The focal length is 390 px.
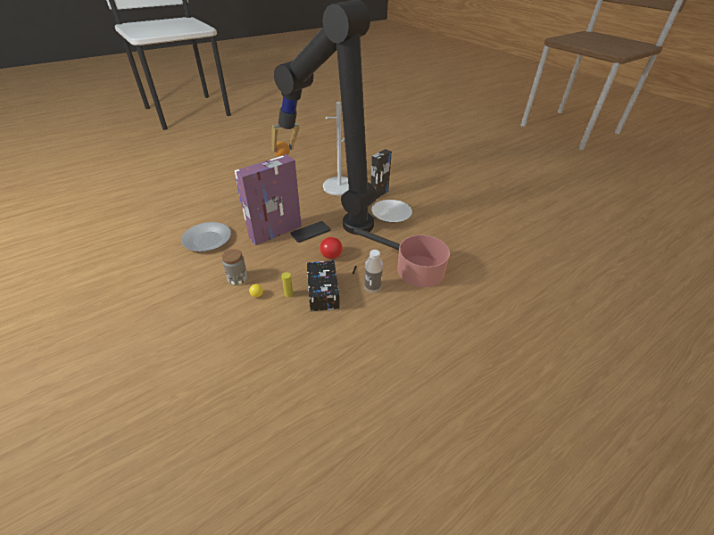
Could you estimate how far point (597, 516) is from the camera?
82.4cm

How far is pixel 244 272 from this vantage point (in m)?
1.300

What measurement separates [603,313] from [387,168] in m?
0.973

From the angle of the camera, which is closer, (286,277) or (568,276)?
(286,277)

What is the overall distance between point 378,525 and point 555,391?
57.3cm

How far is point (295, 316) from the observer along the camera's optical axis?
1.220 metres

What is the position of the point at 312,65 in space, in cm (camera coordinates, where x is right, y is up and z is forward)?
(-14.4, 65.7, 127.2)

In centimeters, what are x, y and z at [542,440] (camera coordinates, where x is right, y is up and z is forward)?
(44.6, -41.6, 94.3)

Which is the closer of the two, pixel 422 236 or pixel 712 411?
pixel 712 411

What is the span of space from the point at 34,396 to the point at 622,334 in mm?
1647

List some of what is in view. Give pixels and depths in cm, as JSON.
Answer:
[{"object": "box", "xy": [322, 285], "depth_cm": 122.8}, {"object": "bottle", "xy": [373, 273], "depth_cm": 123.8}]

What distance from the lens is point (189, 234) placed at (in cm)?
149.6

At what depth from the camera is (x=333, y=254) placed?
138.0 cm

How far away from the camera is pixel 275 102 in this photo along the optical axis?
2594 mm

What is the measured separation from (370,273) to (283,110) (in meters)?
0.720

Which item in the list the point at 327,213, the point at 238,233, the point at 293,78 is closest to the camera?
the point at 293,78

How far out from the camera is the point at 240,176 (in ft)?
4.226

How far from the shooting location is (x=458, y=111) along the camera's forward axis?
8.303ft
